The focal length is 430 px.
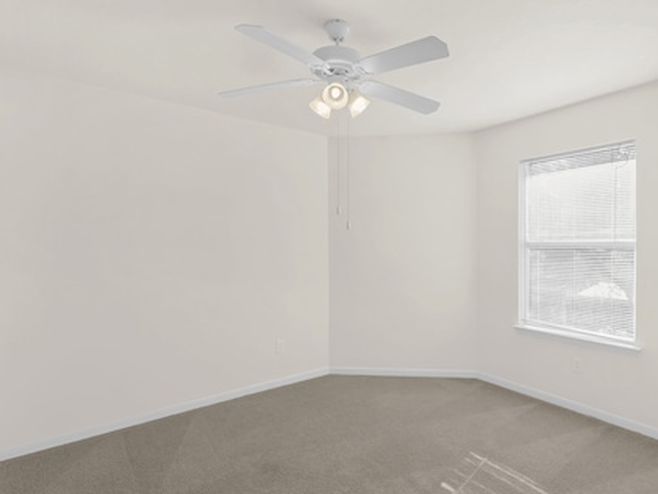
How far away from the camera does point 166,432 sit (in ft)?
10.8

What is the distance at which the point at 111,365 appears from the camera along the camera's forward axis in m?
3.39

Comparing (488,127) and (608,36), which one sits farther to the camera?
(488,127)

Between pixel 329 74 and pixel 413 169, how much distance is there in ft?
7.54

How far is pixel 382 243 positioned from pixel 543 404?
2.11 metres

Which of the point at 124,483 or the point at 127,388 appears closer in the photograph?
the point at 124,483

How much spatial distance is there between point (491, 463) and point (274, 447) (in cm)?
142

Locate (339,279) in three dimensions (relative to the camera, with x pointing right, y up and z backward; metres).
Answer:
(0.14, -0.34, -4.52)

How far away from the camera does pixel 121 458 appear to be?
2908 millimetres

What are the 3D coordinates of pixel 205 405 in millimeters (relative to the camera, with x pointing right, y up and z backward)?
(-1011, -1343, -3776)

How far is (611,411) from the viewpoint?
2970 mm

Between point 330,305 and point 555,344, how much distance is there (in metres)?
2.21

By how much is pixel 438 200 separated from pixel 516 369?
70.6 inches

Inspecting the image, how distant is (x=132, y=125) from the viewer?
11.3ft

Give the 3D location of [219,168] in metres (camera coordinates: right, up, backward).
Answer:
(-0.91, 0.67, -3.85)

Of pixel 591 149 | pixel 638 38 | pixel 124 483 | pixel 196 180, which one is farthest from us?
pixel 196 180

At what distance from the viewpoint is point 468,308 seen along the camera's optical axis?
4.21 m

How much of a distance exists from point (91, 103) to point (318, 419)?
9.27 ft

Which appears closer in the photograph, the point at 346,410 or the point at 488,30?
the point at 488,30

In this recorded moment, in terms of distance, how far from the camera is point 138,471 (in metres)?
2.73

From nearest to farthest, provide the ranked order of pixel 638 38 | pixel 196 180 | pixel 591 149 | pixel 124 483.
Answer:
pixel 638 38
pixel 124 483
pixel 591 149
pixel 196 180

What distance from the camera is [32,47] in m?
2.68

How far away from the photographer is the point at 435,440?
2.90 m
